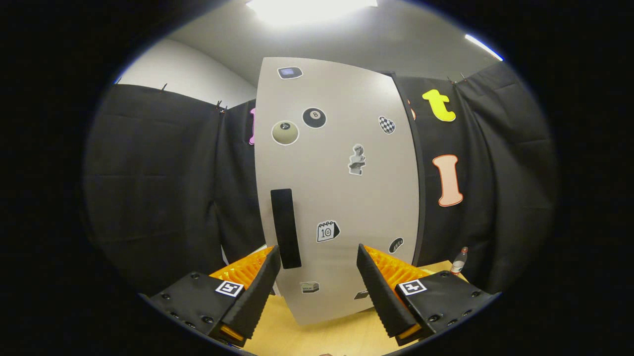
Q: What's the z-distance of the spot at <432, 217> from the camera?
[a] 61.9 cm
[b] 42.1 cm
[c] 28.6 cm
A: [a]
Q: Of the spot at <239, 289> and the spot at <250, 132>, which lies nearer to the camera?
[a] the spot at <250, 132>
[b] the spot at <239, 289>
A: [b]
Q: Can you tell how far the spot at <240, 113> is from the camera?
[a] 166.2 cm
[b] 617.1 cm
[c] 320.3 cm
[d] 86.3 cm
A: [d]
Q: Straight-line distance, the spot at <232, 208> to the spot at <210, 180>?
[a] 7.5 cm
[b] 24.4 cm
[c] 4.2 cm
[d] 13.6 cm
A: [b]
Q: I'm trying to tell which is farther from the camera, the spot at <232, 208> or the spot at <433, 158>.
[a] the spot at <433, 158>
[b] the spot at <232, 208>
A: [b]
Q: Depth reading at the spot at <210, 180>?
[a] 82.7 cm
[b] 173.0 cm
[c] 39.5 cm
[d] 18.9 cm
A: [a]
